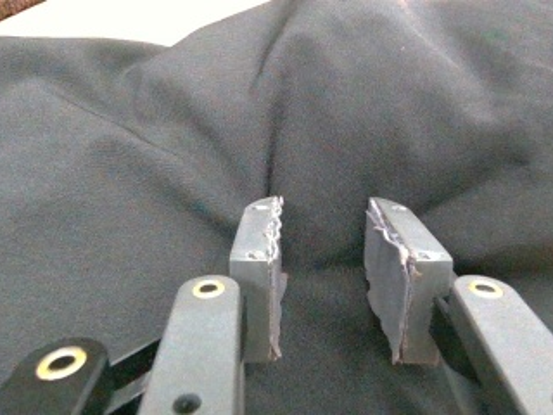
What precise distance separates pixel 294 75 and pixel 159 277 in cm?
8.3

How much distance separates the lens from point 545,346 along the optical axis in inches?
2.10

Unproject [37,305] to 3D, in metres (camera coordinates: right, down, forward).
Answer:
(-0.072, 0.030, 0.116)

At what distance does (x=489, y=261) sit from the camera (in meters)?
0.11

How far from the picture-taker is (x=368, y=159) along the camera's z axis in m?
0.12

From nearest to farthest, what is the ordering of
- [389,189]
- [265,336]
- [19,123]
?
[265,336], [389,189], [19,123]

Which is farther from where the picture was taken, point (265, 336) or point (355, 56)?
point (355, 56)

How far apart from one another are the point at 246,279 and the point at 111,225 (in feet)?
0.25

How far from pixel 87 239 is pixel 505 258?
0.13 m

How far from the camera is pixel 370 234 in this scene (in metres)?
0.11

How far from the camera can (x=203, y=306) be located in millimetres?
66

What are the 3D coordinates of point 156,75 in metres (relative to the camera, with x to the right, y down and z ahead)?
(-0.052, -0.058, 0.166)

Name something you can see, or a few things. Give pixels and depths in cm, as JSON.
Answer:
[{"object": "cloth", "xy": [101, 130], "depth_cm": 16.0}]

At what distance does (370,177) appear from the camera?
0.385 feet

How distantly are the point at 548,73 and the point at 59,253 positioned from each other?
17.7 centimetres

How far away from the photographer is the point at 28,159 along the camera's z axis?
156 millimetres

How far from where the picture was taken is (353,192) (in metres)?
0.12

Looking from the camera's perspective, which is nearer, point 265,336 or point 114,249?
point 265,336
